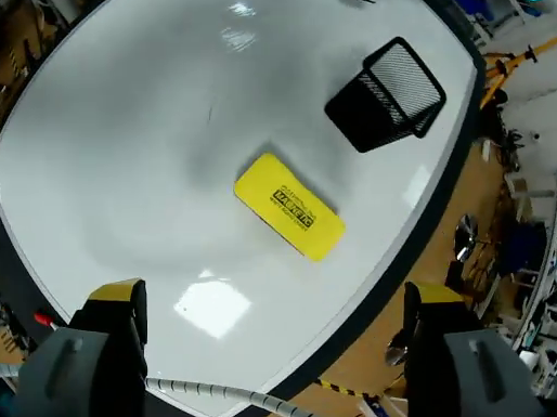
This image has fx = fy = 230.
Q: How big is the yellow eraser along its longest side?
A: about 10.7 cm
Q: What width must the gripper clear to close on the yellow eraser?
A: about 4.7 cm
